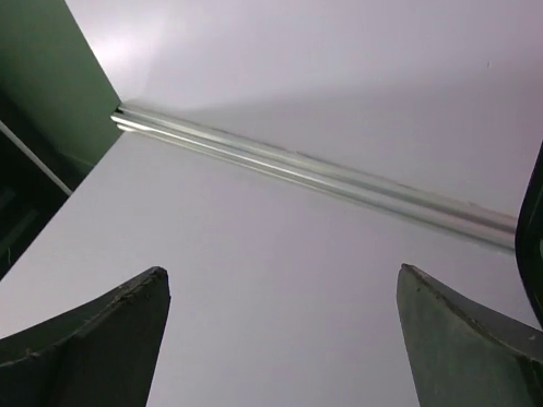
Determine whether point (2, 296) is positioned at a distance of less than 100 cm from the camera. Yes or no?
Yes
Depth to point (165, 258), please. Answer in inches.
21.8 in
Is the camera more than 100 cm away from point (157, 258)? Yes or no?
No
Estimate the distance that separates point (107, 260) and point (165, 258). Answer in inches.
3.3 in
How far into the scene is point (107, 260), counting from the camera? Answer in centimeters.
57.2 cm
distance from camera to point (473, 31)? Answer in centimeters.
31.3 cm
